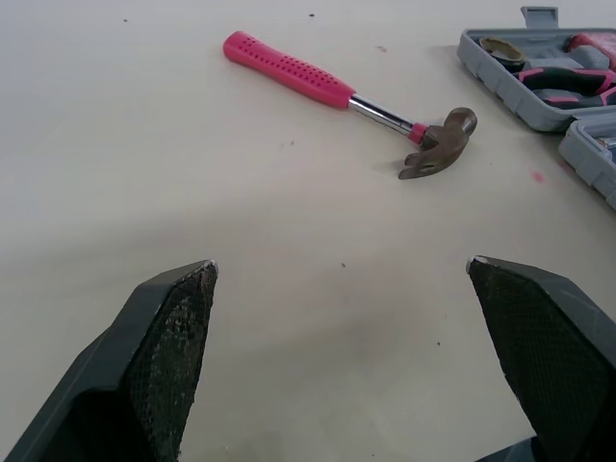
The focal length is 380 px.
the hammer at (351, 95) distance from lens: 9 in
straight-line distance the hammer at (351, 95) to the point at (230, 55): 4 in
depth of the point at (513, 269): 3 in
